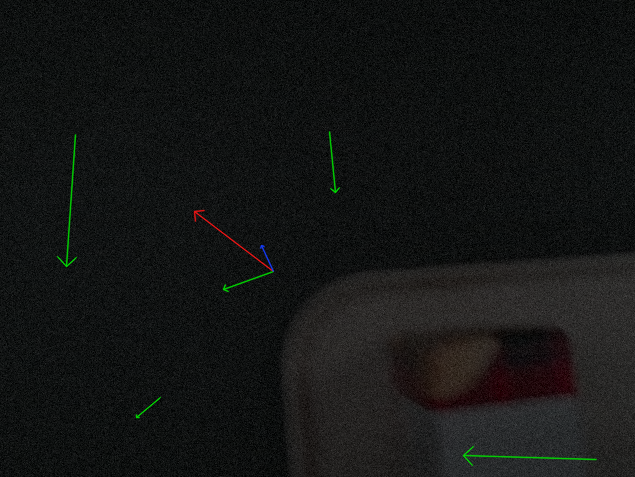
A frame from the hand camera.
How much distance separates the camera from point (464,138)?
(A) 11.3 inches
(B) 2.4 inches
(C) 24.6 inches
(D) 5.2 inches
A
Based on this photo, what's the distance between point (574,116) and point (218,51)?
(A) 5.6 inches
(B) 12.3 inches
A
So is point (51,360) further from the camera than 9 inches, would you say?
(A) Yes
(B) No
A
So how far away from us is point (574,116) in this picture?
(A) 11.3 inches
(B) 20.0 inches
A
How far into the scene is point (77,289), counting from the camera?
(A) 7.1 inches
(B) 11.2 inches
B
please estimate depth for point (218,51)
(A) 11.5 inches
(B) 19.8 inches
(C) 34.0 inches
A
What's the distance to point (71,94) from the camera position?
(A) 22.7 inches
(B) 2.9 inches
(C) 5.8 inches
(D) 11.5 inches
D
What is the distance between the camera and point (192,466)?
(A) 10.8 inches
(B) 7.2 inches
A
